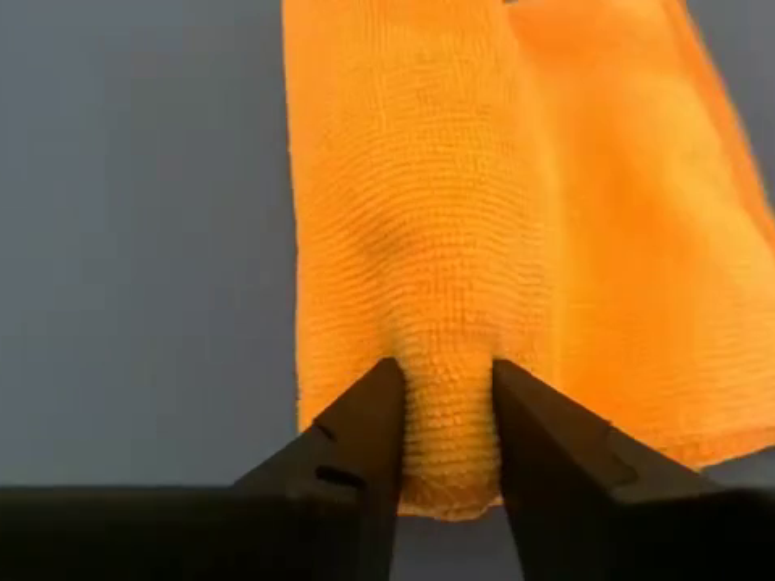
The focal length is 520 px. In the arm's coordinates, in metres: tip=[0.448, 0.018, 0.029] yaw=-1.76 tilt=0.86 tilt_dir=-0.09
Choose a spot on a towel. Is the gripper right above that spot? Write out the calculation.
Towel: pixel (538, 228)
Going straight down, the gripper lands at: (441, 381)
Gap right in the picture ≈ 0.022 m
Gap up in the picture ≈ 0.032 m
Picture right, in the arm's axes = (cos(yaw), sin(yaw)) = (cos(-1.76), sin(-1.76)) = (-0.188, -0.982)
Picture up, in the arm's axes = (-sin(yaw), cos(yaw)) = (0.982, -0.188)
Move = gap right · picture right + gap up · picture up = 0.022 · (-0.188, -0.982) + 0.032 · (0.982, -0.188) = (0.027, -0.028) m
Goal = tip + move = (0.448, 0.018) + (0.027, -0.028) = (0.475, -0.010) m
Distance to move = √(0.027² + (-0.028)²) = 0.039 m
Lined up (within 0.02 m)? 0.039 ≥ 0.02, so no
